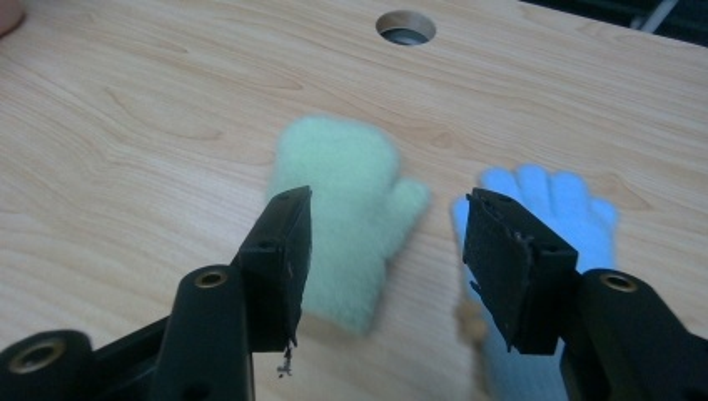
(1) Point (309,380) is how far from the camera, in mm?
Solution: 158mm
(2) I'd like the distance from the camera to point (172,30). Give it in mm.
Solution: 289mm
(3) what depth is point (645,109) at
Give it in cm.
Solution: 25.5cm
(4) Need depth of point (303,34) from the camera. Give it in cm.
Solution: 29.0cm
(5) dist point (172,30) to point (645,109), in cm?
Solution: 36.0cm
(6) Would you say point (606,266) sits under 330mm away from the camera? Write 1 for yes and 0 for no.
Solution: 1
